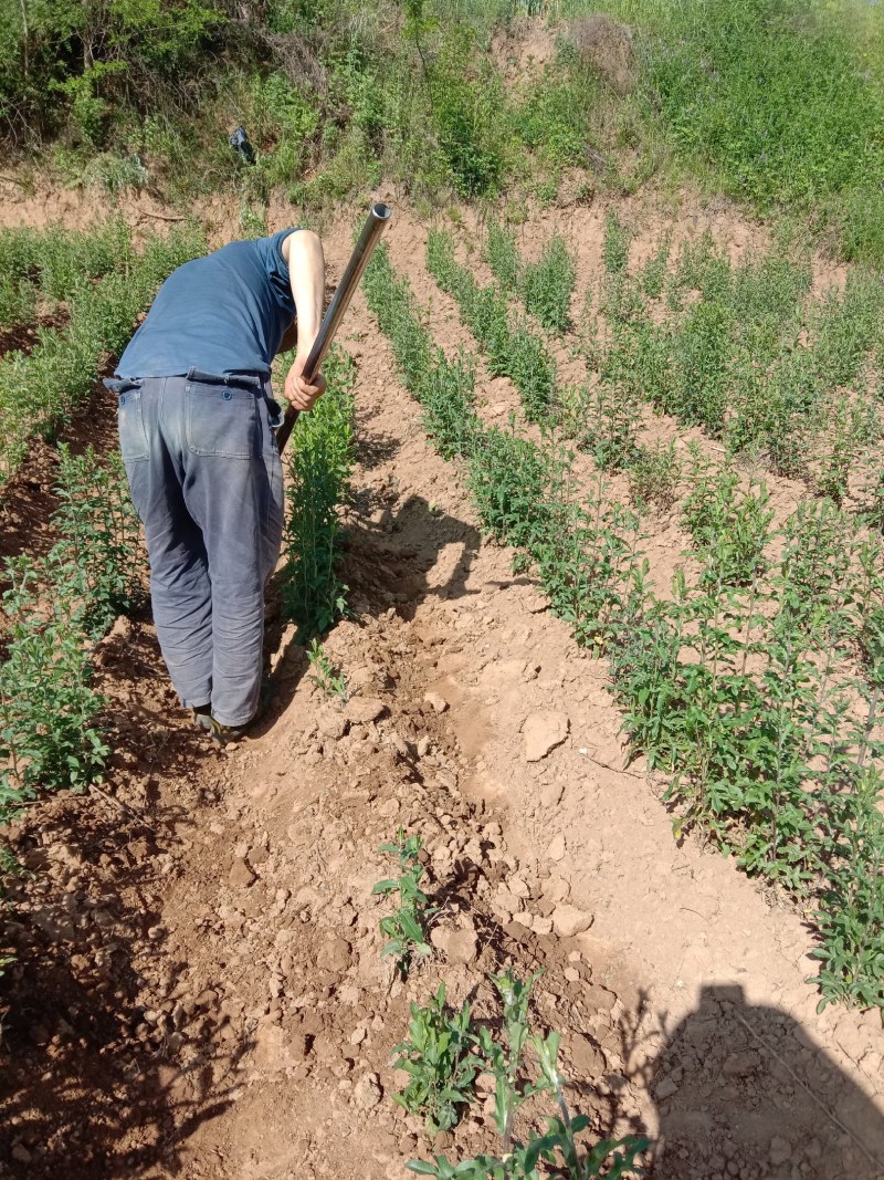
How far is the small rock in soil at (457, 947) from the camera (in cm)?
263.1
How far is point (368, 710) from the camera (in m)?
3.53
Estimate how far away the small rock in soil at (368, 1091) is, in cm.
227.3
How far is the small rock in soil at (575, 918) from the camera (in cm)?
292.6
